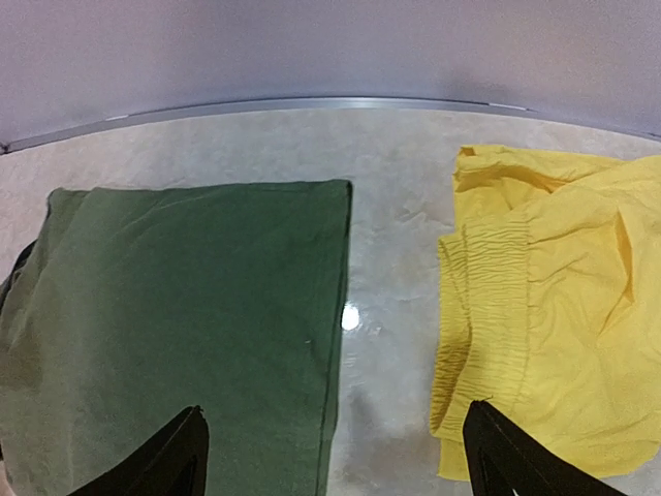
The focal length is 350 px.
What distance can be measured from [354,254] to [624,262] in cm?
23.6

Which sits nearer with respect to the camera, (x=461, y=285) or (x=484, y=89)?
(x=461, y=285)

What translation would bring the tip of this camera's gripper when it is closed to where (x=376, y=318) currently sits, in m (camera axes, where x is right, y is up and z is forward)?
(0.036, -0.008, 0.197)

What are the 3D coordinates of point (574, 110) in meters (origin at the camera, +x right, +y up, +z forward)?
(0.270, 0.152, 0.308)

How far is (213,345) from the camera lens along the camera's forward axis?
307 mm

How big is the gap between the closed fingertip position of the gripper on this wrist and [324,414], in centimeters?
20.3

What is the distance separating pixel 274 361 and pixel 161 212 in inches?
7.99

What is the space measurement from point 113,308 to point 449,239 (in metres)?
0.352

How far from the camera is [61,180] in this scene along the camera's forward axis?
409 millimetres

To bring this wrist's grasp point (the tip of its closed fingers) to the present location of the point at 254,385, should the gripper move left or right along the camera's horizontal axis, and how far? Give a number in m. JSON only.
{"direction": "left", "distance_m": 0.070}

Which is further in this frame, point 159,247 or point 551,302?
point 159,247

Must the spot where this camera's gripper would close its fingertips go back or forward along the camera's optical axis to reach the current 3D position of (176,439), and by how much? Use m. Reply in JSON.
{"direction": "back", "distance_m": 0.020}

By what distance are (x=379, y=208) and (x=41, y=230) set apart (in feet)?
1.496

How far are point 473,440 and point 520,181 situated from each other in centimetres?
25.0

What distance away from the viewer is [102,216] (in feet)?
1.219

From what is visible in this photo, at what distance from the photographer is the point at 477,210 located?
11.26 inches

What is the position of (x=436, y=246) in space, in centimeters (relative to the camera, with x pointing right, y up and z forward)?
(9.1, 0.0, 29.8)

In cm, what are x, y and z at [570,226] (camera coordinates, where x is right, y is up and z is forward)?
(17.8, 1.5, 22.2)

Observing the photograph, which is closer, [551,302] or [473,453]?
[473,453]

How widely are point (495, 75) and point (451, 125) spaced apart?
70 mm

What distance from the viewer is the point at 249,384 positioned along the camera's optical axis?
29.2 cm

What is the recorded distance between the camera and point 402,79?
0.326 meters

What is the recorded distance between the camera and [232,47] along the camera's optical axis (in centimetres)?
30.2

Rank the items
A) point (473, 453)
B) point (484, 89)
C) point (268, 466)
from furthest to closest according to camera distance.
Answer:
point (484, 89) > point (268, 466) > point (473, 453)

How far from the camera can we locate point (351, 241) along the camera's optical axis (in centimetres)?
31.2

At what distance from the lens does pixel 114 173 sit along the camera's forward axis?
1.272ft

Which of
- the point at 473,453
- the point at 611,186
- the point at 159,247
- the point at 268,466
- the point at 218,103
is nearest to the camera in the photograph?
the point at 473,453
